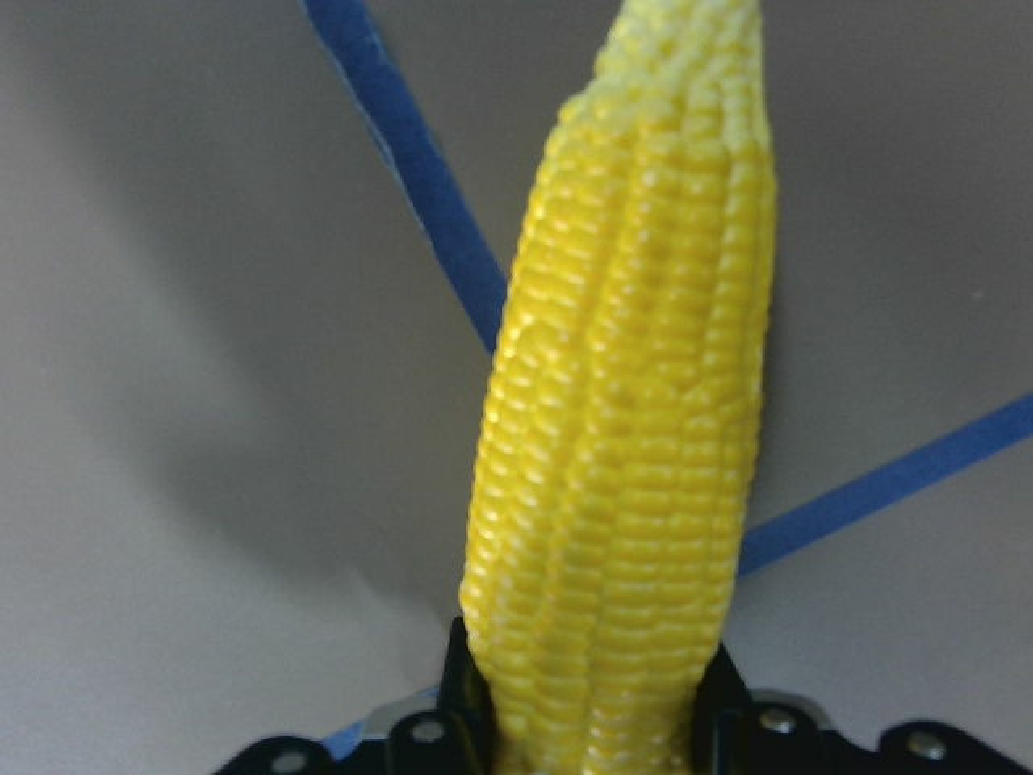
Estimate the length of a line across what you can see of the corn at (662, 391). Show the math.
Real size ≈ 4.6 cm
Opposite edges: (494, 367), (759, 405)
Apparent size = sqrt((759 - 494)^2 + (405 - 367)^2) = 268 px
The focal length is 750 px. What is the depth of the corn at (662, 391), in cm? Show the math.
Depth = focal length * real size / apparent size = 750 * 4.6 / 268 = 12.9 cm
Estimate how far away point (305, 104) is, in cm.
15.6
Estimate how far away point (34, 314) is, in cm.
16.4
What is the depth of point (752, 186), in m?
0.119
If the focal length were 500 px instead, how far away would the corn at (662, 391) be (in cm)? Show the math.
Depth = focal length * real size / apparent size = 500 * 4.6 / 268 = 8.6 cm
